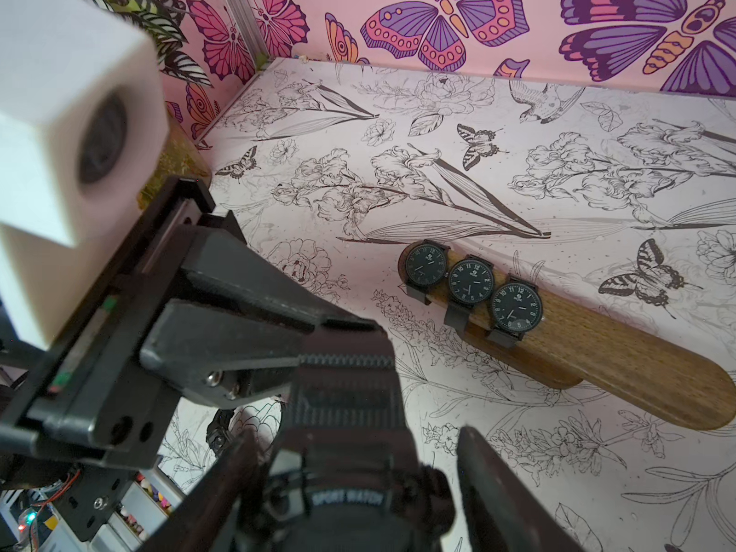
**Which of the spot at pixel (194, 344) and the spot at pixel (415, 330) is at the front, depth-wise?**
spot at pixel (194, 344)

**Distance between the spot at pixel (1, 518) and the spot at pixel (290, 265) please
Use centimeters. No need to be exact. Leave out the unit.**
40

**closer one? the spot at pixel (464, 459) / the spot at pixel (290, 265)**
spot at pixel (464, 459)

